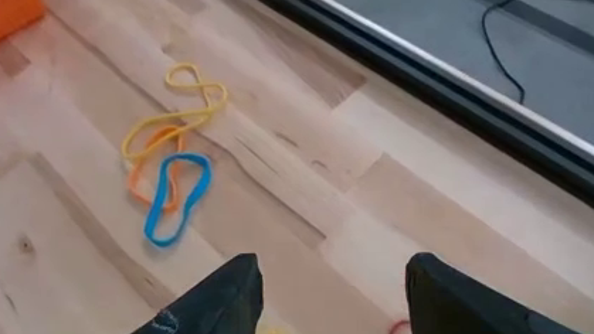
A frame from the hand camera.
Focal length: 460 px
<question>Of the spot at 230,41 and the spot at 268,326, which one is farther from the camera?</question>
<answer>the spot at 230,41</answer>
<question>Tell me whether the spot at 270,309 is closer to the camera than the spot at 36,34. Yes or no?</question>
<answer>yes</answer>
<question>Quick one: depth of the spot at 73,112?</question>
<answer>38.3 cm</answer>
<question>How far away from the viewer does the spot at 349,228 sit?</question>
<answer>29.8 cm</answer>
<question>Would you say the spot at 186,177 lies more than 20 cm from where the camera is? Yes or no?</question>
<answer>yes</answer>
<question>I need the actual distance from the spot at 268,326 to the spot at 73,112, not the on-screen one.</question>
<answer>24.6 cm</answer>
